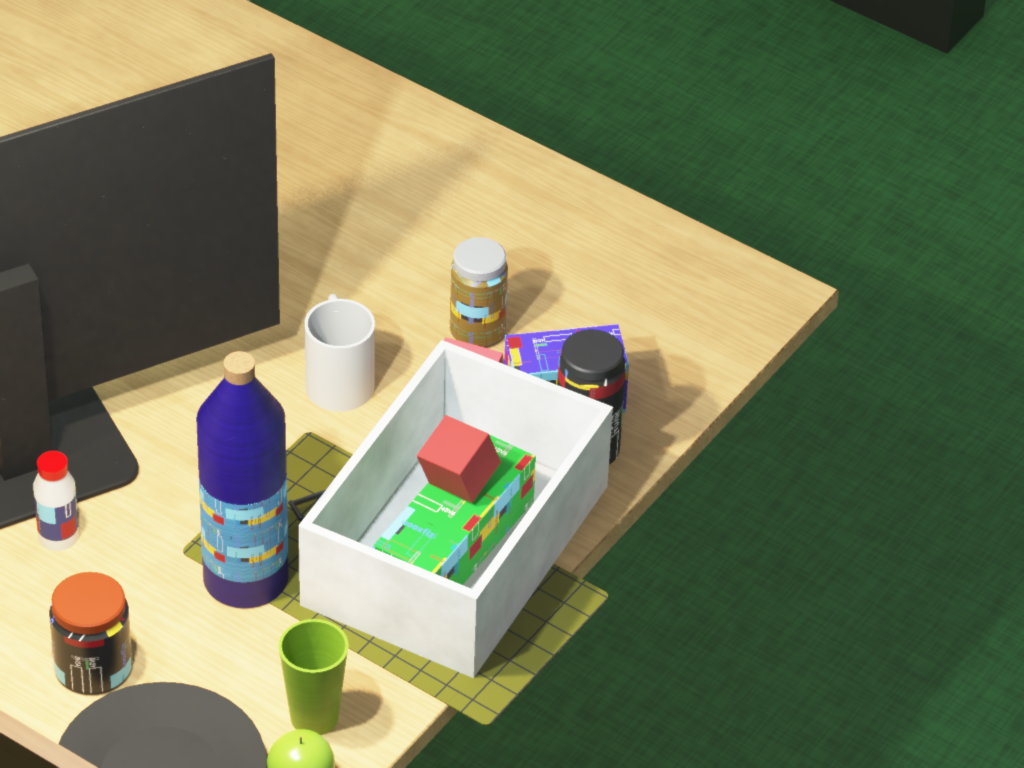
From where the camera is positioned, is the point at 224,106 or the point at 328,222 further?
the point at 328,222

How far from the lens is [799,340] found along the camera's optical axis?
432.5 centimetres

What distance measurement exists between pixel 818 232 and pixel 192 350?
5.175 ft

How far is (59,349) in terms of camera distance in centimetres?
405.6

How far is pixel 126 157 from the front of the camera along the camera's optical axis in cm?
391.9

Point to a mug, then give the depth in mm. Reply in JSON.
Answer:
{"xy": [339, 354], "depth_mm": 4146}

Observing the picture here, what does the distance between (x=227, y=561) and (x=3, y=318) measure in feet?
1.09

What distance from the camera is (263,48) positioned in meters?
4.62

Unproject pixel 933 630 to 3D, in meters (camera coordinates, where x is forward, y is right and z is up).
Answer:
(5.008, 0.536, -0.313)

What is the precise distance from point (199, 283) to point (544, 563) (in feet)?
1.52

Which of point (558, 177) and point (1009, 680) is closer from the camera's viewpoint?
point (558, 177)

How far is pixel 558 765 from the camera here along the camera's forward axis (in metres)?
4.84

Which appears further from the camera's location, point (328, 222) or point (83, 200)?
point (328, 222)

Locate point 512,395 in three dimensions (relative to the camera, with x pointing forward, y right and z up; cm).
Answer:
(410.3, 0.1, -1.2)

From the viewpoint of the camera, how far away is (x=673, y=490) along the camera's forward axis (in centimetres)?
516.6

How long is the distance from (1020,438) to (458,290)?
50.15 inches

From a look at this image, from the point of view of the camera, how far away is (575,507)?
4.06 m

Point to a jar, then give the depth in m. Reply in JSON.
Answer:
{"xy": [478, 292], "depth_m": 4.213}

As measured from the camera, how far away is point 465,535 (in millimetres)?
3985
